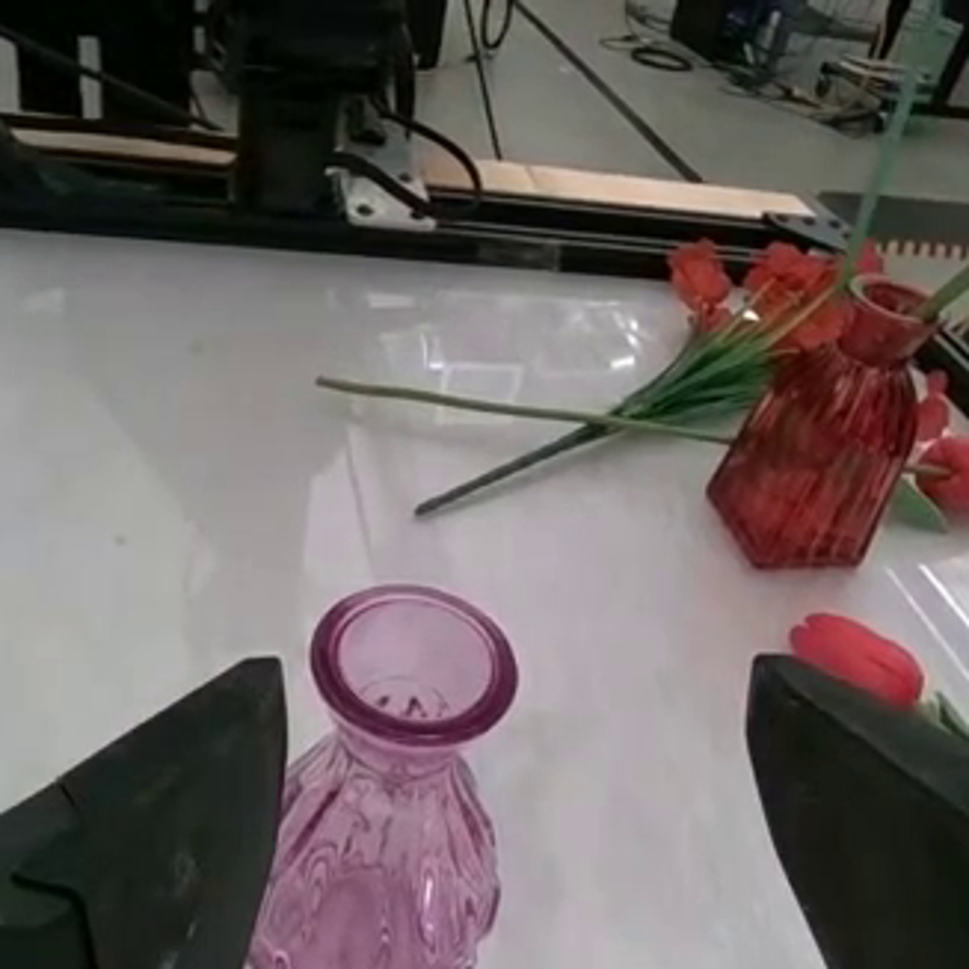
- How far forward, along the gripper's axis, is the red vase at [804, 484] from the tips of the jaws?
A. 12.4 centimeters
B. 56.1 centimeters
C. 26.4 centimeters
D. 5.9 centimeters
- C. 26.4 centimeters
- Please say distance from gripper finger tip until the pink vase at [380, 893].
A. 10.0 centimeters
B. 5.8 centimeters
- A. 10.0 centimeters
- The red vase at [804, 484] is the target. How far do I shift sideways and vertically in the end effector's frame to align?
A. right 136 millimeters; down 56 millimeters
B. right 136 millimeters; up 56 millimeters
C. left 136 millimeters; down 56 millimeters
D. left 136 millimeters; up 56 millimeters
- A. right 136 millimeters; down 56 millimeters
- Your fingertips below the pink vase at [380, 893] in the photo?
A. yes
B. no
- B. no
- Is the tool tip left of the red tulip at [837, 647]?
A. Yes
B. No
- A. Yes
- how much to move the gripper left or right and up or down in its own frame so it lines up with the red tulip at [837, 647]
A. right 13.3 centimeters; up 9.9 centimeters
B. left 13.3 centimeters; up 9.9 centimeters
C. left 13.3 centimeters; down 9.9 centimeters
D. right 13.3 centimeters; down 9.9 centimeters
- D. right 13.3 centimeters; down 9.9 centimeters
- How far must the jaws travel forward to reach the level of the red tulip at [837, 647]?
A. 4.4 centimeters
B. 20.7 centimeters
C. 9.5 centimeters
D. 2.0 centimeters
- B. 20.7 centimeters
